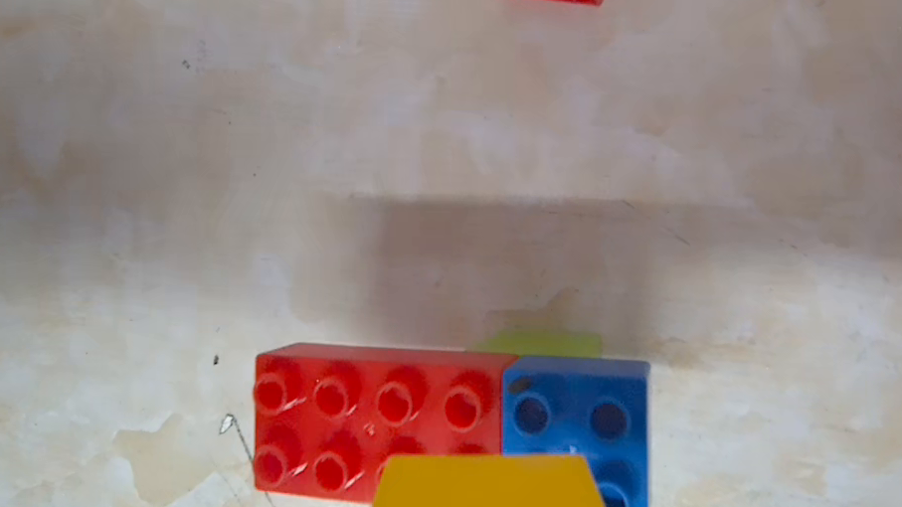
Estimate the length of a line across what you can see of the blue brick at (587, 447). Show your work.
Actual span ≈ 3.2 cm
Edges: (503, 447), (647, 447)
Span in pixels = 647 - 503 = 144 px
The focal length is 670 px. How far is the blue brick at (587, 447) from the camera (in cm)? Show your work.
Depth = focal length · actual span / span in pixels = 670 · 3.2 / 144 = 14.9 cm
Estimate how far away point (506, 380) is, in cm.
15.2
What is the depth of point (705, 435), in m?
0.19
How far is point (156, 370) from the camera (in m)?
0.24
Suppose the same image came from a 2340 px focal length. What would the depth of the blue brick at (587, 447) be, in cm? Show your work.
Depth = focal length · actual span / span in pixels = 2340 · 3.2 / 144 = 52.0 cm
